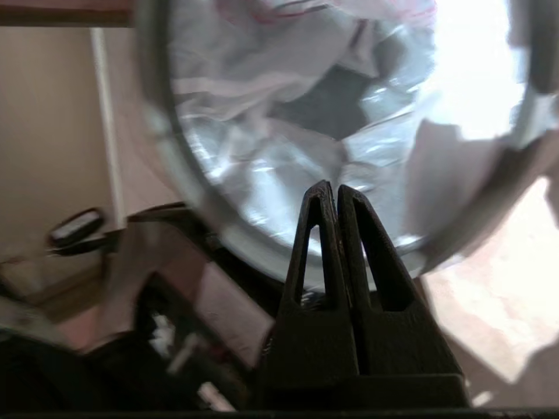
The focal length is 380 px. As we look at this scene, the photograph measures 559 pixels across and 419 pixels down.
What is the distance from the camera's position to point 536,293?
1.394 ft

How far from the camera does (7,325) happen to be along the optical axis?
32.3 cm

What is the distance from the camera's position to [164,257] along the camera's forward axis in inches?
18.02

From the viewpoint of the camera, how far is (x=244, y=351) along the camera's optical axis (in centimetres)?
39.9

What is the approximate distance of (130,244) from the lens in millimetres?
510

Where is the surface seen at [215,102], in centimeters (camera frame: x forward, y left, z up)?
(25.6, 4.3, 7.2)

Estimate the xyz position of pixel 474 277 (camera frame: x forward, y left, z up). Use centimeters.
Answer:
(46.9, -25.1, -8.8)

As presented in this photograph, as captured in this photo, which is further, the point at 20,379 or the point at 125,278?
the point at 125,278

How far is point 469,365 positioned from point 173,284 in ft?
1.380

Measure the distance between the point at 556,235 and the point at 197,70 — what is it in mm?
401

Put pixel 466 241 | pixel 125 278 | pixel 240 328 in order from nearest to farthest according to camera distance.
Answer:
pixel 466 241
pixel 240 328
pixel 125 278

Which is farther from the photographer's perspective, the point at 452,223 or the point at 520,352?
the point at 520,352

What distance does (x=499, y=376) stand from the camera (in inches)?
19.30

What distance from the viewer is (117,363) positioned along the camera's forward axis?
37.5cm

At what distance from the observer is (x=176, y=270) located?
0.447m

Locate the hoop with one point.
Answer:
[176,169]

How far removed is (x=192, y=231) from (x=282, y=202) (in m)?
0.200

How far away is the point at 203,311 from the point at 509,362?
401 mm
